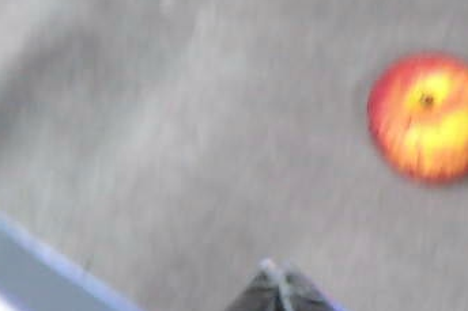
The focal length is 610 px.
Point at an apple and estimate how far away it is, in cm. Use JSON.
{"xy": [429, 106], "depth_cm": 34.0}
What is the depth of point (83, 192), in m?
0.494
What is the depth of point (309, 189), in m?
0.416
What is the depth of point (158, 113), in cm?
50.0
